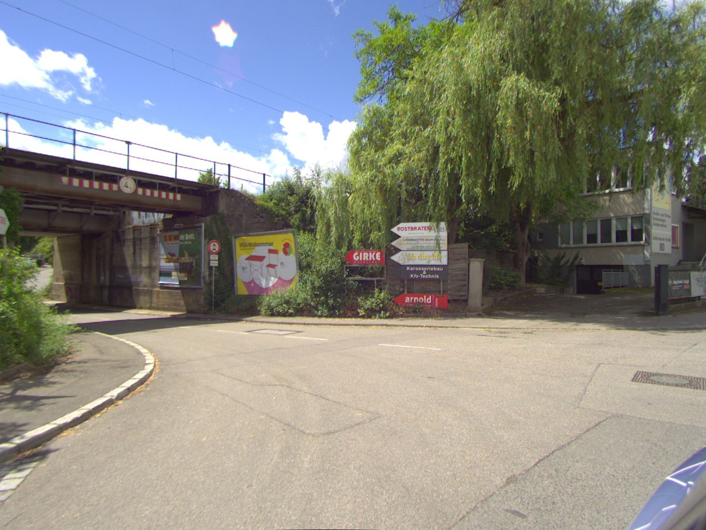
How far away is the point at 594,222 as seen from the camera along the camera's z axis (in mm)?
29130

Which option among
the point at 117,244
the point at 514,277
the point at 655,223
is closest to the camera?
the point at 514,277

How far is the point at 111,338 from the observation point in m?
10.5

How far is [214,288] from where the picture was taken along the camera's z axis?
19.6 metres

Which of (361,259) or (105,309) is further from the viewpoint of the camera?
(105,309)

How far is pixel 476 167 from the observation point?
14228mm

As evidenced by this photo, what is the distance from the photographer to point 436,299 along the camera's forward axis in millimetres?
14843

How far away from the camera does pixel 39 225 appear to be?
75.9 ft

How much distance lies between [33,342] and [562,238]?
3082cm

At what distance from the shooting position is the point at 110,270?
981 inches

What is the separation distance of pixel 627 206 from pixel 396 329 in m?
22.2

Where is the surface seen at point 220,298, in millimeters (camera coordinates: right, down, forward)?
(-5925, 1424, 19290)

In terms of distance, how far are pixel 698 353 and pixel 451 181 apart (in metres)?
8.75

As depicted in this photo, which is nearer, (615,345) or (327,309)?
(615,345)

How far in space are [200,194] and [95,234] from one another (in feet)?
36.5

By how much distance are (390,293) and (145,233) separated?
14.3 metres

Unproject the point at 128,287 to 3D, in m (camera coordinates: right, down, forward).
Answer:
(-12.33, 1.21, 23.39)

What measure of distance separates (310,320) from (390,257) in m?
3.53

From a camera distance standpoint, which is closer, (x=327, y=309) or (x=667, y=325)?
(x=667, y=325)

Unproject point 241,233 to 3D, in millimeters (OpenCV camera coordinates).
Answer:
(-4980, -1338, 19145)

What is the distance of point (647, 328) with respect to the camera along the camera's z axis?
11.2m

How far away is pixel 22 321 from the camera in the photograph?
290 inches

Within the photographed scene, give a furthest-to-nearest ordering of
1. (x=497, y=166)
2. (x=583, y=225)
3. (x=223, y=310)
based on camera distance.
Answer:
(x=583, y=225) → (x=223, y=310) → (x=497, y=166)
